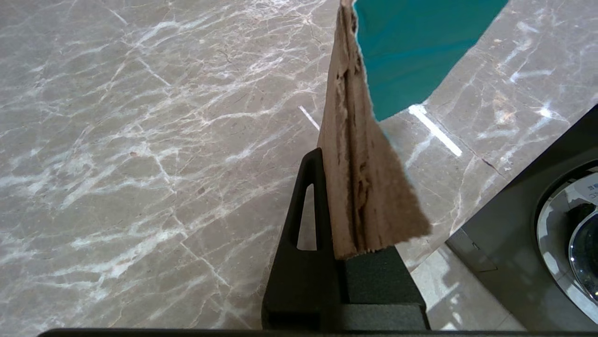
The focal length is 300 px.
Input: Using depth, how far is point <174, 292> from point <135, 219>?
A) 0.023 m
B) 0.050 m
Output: B)
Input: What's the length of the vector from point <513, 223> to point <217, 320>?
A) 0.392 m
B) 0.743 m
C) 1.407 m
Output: B)
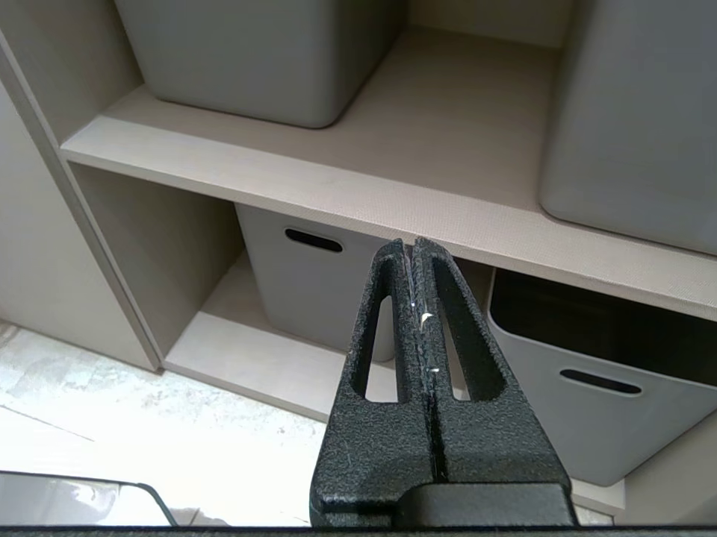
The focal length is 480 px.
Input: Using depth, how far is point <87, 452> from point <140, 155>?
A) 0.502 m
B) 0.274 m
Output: A)
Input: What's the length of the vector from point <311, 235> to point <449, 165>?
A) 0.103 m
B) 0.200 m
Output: B)
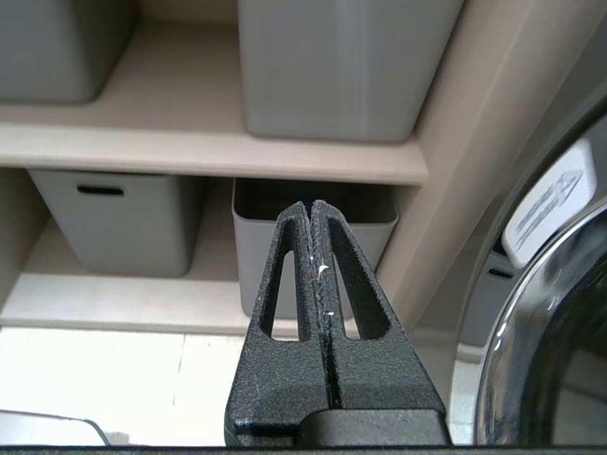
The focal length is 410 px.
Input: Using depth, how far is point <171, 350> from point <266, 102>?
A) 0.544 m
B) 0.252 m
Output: A)
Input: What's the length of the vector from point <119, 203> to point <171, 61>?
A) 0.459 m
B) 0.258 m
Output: B)
